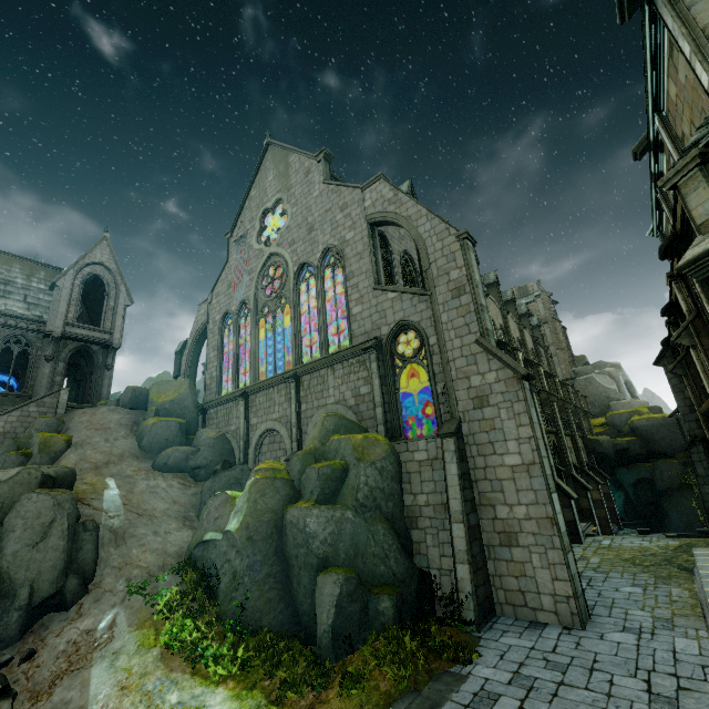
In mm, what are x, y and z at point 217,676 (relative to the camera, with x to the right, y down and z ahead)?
(-3606, 8482, 9344)

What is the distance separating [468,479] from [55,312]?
1187 inches

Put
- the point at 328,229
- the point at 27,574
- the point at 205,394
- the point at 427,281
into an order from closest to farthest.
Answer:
the point at 27,574, the point at 427,281, the point at 328,229, the point at 205,394

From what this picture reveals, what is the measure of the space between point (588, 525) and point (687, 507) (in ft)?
57.0

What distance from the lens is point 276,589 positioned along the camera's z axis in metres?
11.8

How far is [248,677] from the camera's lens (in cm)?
955

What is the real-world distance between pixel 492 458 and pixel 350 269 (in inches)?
471

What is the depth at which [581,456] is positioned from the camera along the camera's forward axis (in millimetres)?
30859

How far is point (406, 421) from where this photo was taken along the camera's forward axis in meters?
15.7

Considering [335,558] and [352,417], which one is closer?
[335,558]

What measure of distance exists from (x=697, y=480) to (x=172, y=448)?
26703mm

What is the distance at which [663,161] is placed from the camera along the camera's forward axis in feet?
42.3

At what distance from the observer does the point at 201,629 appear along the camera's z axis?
11.1 metres

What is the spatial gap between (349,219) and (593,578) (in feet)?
66.8

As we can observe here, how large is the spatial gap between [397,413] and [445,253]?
24.3ft

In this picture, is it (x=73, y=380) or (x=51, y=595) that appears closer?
(x=51, y=595)

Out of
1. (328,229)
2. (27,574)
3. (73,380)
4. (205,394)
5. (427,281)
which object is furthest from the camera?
(73,380)

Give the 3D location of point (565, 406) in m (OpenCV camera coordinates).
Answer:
(19.20, 4.69, 32.25)

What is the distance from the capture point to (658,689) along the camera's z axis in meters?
7.27

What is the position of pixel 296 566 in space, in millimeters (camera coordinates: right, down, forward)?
(-1921, 7008, 11711)

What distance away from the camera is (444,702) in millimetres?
7469

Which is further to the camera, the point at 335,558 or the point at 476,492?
the point at 476,492

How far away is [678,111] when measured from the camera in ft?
32.3
